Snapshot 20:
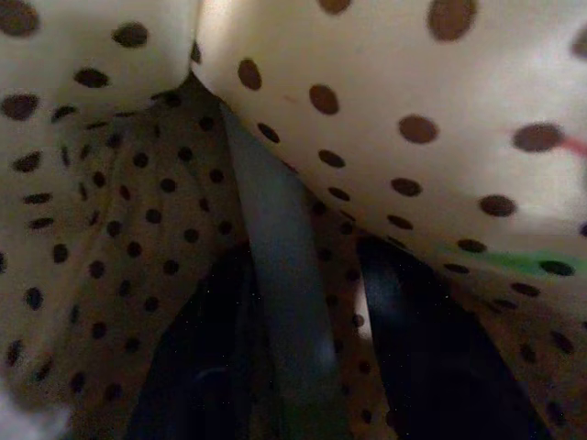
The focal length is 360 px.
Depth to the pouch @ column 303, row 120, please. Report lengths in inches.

From the lens, the pouch @ column 303, row 120 is about 2.4 in away.

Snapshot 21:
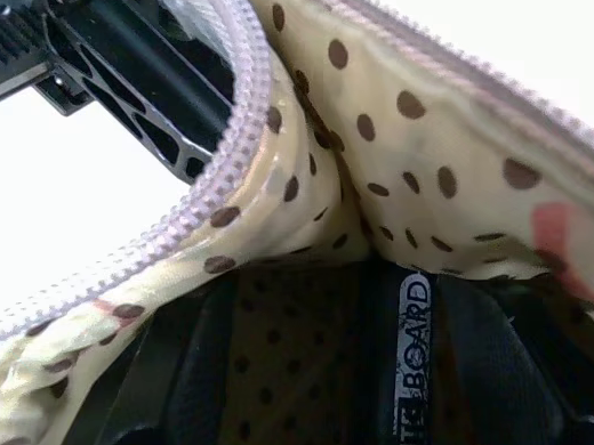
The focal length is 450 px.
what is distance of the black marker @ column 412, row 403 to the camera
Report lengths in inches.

The camera is separated from the black marker @ column 412, row 403 by 3.5 in.

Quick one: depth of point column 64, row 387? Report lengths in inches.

The distance between the lens and point column 64, row 387 is 2.6 in.

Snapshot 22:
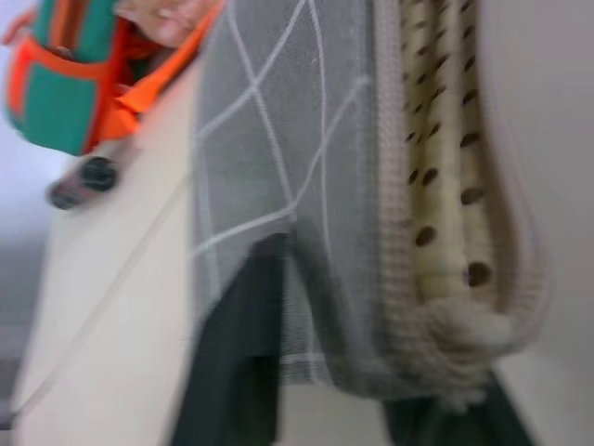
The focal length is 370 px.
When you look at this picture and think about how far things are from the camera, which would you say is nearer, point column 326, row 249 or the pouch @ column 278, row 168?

Of point column 326, row 249 and the pouch @ column 278, row 168, the lower depth value goes to point column 326, row 249.

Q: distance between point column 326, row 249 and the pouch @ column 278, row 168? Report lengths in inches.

Measured point to point, point column 326, row 249 and the pouch @ column 278, row 168 are 1.7 in apart.

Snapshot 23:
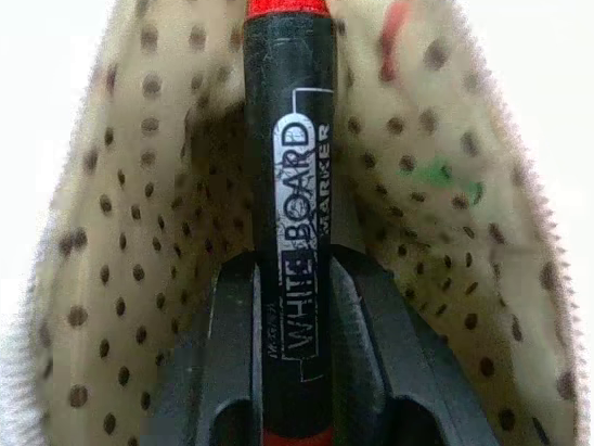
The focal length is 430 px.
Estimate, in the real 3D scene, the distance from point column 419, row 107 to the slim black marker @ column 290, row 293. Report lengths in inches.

Measured point to point, point column 419, row 107 and the slim black marker @ column 290, row 293 are 1.7 in apart.

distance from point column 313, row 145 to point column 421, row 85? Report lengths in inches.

Between point column 313, row 145 and point column 421, row 85, the distance is 0.9 in.

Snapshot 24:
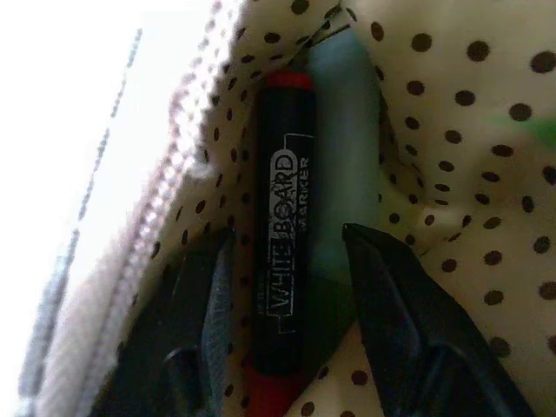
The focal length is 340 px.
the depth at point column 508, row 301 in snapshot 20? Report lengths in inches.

Relative to the camera, point column 508, row 301 in snapshot 20 sits at a depth of 3.0 in.

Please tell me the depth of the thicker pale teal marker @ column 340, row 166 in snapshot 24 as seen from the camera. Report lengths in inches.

From the look of it, the thicker pale teal marker @ column 340, row 166 in snapshot 24 is 4.3 in from the camera.

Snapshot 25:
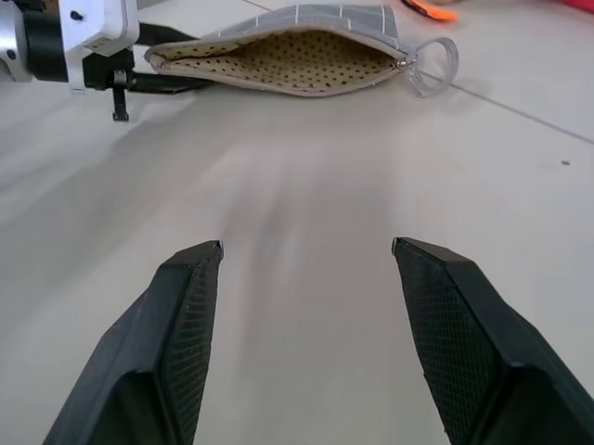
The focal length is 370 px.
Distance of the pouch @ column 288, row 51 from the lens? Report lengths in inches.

Along the camera's viewing axis, the pouch @ column 288, row 51 is 11.7 in out.

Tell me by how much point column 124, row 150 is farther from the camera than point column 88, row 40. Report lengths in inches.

The difference in camera distance, point column 124, row 150 minus point column 88, row 40, is 2.3 in.

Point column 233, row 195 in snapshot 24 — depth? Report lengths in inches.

From the lens, point column 233, row 195 in snapshot 24 is about 4.3 in away.

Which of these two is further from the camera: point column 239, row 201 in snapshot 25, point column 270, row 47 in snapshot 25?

Comparing point column 270, row 47 in snapshot 25 and point column 239, row 201 in snapshot 25, the more distant object is point column 270, row 47 in snapshot 25.

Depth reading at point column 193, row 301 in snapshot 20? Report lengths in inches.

The camera is separated from point column 193, row 301 in snapshot 20 by 3.0 in.

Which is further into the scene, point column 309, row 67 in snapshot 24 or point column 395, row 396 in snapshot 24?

From the camera's viewpoint, the farther of point column 309, row 67 in snapshot 24 and point column 395, row 396 in snapshot 24 is point column 309, row 67 in snapshot 24.

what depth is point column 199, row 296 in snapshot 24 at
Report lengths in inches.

Point column 199, row 296 in snapshot 24 has a depth from the camera of 2.6 in.

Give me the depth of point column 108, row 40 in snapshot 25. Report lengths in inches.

From the lens, point column 108, row 40 in snapshot 25 is about 8.2 in away.

